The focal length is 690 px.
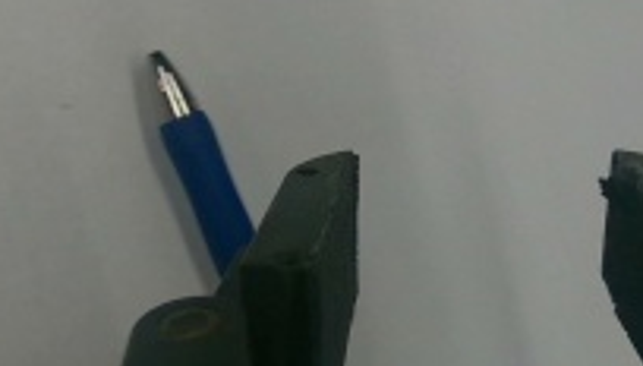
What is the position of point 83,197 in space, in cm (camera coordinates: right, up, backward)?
(-5.2, -0.3, -16.2)

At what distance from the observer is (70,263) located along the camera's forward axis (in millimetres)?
160

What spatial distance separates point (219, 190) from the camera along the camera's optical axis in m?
0.161

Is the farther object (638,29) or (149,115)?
(638,29)

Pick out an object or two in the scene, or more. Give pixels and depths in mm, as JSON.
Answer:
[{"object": "blue pen", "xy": [203, 175], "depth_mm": 161}]

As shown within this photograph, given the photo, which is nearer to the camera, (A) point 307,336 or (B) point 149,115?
(A) point 307,336

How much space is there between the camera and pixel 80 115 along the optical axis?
163mm

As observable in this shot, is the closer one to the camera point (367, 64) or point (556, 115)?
point (367, 64)

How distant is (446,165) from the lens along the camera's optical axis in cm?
19.6

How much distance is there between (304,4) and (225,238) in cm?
6.6

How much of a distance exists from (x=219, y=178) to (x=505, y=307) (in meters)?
0.095

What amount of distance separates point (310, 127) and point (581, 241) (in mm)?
97

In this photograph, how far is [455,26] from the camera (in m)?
0.200

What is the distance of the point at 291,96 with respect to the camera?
7.11 inches

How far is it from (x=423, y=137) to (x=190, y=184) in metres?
0.068

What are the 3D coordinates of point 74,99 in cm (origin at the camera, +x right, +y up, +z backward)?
(-5.4, 1.9, -16.2)

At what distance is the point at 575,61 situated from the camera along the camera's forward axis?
217mm

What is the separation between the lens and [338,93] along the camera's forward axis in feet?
0.608
